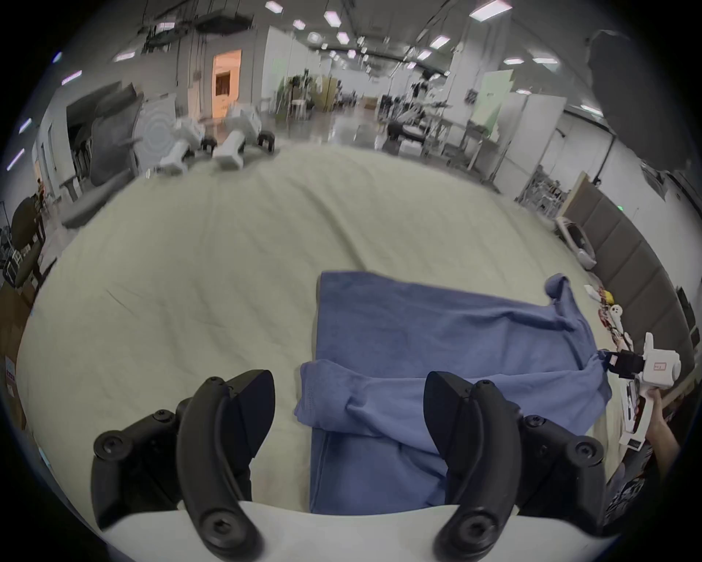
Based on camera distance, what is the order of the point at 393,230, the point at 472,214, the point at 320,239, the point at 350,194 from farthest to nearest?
the point at 472,214, the point at 350,194, the point at 393,230, the point at 320,239

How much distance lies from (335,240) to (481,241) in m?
0.32

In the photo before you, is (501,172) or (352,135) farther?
(352,135)

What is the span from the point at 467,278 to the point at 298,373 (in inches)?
10.95

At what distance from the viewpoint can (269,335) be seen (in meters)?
0.19

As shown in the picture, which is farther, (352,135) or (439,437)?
(352,135)

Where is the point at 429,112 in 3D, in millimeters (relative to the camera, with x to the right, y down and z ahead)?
(1381, -3007, 2699)

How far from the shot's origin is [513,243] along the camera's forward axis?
42.7 centimetres

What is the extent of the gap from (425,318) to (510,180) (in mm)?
3261

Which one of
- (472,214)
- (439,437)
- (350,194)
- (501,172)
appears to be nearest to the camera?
(439,437)

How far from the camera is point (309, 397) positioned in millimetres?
161

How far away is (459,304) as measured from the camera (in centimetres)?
25.6

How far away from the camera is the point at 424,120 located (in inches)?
114.34

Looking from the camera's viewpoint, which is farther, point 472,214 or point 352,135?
point 352,135

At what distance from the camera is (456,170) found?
2812 millimetres

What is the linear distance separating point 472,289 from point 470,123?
3817 mm

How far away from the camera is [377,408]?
0.16 meters

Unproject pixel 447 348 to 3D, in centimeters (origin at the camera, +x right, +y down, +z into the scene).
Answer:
(10.9, 7.6, 21.1)

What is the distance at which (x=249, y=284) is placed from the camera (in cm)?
22.7

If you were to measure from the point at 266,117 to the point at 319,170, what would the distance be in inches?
214.76

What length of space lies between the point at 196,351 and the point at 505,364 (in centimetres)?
35.7

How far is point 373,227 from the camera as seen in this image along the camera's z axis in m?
0.34

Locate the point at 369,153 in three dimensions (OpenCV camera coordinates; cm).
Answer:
(6.6, -47.4, 66.9)
